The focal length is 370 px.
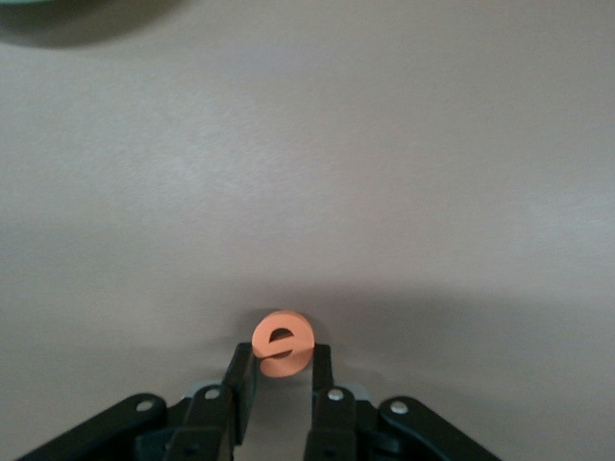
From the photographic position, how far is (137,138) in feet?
0.561

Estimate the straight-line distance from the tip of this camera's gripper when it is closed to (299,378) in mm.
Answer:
10

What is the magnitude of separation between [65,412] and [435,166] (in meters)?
0.203

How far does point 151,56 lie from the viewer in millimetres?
172

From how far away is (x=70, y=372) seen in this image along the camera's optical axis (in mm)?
169

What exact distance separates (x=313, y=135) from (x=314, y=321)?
0.278 ft

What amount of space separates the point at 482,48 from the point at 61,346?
239 mm

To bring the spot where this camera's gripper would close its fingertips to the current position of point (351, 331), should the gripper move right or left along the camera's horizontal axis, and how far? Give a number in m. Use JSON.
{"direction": "right", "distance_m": 0.030}

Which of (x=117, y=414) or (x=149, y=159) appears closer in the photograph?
(x=117, y=414)

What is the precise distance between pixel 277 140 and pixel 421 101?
6.9 centimetres

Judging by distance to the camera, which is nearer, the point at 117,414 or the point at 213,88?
the point at 117,414

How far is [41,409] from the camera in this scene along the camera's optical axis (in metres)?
0.169

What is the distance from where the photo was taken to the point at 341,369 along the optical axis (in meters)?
0.169

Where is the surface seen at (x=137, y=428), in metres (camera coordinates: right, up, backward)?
(-0.047, -0.054, -0.101)

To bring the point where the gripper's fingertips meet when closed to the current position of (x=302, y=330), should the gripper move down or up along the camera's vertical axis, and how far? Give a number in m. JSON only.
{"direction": "up", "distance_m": 0.020}

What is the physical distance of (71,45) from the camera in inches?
6.78

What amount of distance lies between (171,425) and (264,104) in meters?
0.134

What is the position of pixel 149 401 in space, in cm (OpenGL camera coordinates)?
(-4.9, -5.2, -11.2)

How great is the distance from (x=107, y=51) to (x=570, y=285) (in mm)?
240

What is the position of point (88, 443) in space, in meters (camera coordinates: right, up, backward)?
(-0.057, -0.055, -0.095)

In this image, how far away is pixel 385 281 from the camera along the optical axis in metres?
0.169

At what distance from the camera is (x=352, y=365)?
0.168m

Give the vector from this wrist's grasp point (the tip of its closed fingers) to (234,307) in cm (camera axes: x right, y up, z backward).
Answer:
(-2.3, 2.5, -0.5)

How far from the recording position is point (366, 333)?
0.169 metres
